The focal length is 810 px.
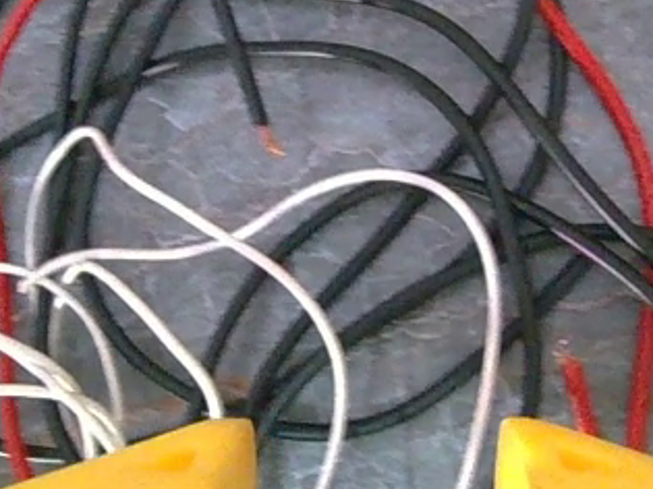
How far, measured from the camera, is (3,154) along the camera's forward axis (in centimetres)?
18.7

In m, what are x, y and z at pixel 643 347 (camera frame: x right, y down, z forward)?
(0.055, 0.018, 0.139)

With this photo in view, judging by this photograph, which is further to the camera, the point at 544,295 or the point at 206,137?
the point at 206,137

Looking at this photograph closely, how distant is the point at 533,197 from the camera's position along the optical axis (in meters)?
0.15

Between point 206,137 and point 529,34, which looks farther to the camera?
point 206,137

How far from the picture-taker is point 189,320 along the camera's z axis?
17.1 centimetres

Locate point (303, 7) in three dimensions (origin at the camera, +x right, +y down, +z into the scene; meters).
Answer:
(-0.005, -0.050, 0.166)

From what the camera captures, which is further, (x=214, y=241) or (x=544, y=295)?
(x=214, y=241)

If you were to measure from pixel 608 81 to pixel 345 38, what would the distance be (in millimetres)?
53

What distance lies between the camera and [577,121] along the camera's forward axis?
0.15 m

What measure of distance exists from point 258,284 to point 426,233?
0.04m

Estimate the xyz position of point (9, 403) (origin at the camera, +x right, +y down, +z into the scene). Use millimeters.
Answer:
(-65, 32, 174)

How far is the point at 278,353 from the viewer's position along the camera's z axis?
0.16 metres

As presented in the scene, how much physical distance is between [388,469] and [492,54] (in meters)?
0.08

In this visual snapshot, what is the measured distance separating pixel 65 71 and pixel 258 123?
0.05 meters

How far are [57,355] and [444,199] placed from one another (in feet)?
0.30

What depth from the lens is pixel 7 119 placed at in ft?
0.62

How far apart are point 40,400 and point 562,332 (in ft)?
0.36

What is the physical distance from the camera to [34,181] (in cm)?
18.6

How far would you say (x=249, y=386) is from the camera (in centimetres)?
16.5

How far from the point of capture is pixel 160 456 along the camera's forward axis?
83 millimetres
